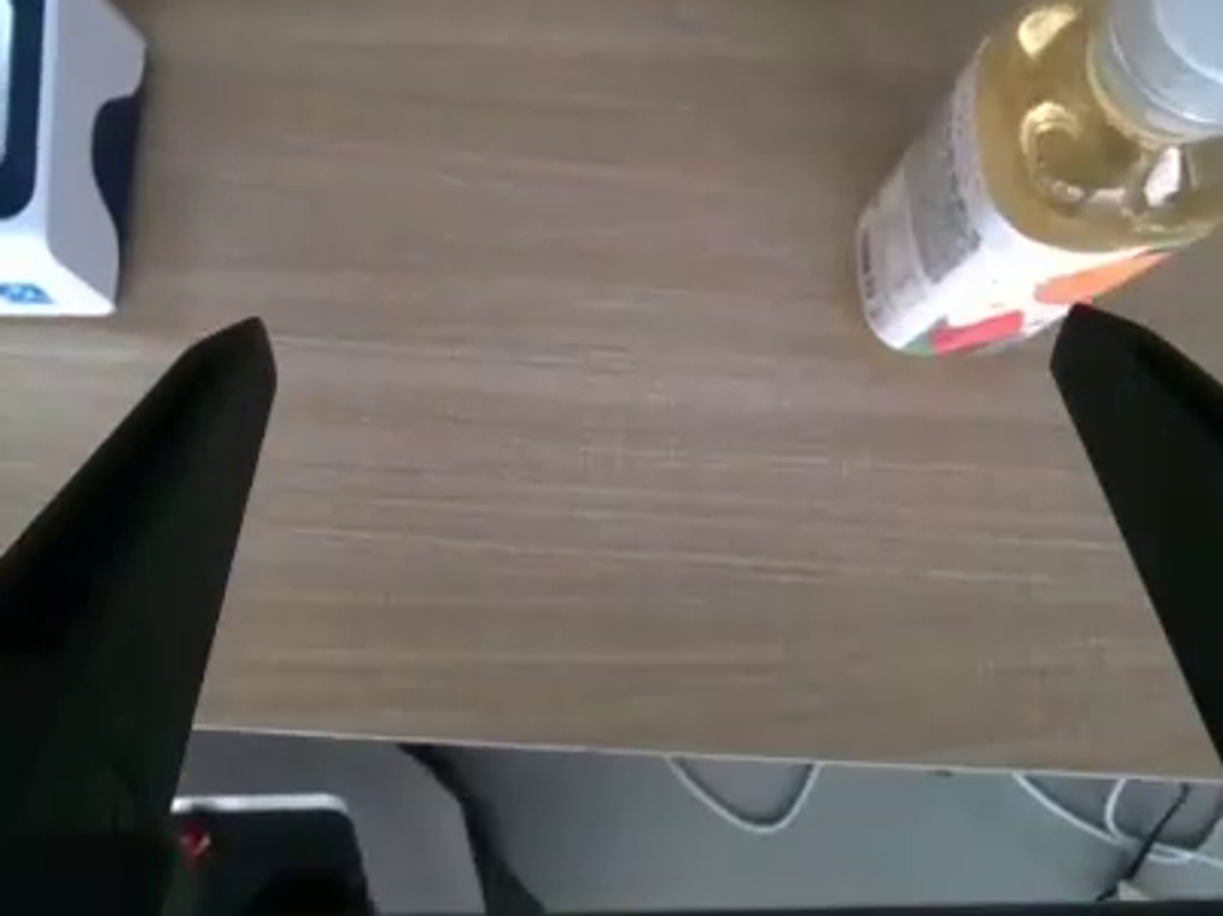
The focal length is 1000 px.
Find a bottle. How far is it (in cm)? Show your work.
Pixel: (1072, 171)
Edges: (1021, 12), (1167, 255)
Size in pixels = √((1167 - 1021)² + (255 - 12)²) = 283 px
True size ≈ 7.1 cm
Distance = focal length × true size / size in pixels = 1000 × 7.1 / 283 = 25.1 cm
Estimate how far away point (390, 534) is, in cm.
36.3
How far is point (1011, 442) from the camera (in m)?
0.377
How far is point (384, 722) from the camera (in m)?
0.350
